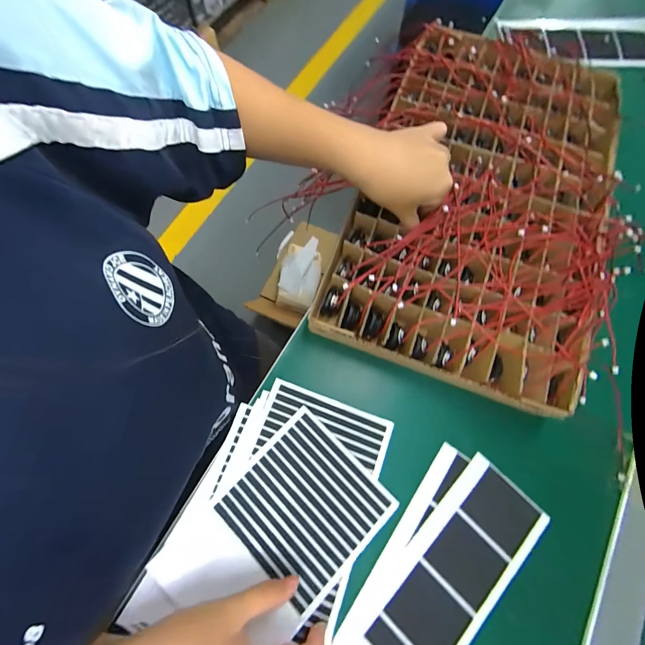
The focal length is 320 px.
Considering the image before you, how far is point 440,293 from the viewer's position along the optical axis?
31.9cm

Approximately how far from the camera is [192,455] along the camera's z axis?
0.260m

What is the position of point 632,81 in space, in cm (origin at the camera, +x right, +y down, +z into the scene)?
(46.6, -36.2, 48.2)

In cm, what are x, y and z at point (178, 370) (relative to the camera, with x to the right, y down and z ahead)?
(-11.0, 3.7, 24.4)

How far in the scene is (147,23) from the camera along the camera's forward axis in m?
0.219

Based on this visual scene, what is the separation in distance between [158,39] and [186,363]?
0.765ft

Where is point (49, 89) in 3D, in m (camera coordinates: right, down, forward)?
(-0.135, -0.116, 0.159)

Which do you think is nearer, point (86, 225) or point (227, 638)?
point (86, 225)

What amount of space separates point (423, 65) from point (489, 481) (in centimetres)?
48.3

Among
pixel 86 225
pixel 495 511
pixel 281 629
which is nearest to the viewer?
pixel 86 225

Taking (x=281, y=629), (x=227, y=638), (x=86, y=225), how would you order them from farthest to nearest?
(x=281, y=629) > (x=227, y=638) > (x=86, y=225)

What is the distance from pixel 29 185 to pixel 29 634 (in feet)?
0.743

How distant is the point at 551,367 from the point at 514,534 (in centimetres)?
15.4

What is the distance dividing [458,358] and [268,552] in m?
0.241

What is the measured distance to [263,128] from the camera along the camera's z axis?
284mm

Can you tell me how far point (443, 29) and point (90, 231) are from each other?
0.504 metres

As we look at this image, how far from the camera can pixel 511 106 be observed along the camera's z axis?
1.272 feet

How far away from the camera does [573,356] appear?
11.48 inches

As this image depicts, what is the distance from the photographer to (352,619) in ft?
0.867

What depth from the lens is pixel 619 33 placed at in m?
0.489

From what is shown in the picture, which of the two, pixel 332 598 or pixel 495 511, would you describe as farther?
pixel 495 511

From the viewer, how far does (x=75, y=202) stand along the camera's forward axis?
16.3 centimetres

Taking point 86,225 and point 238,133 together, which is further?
point 238,133
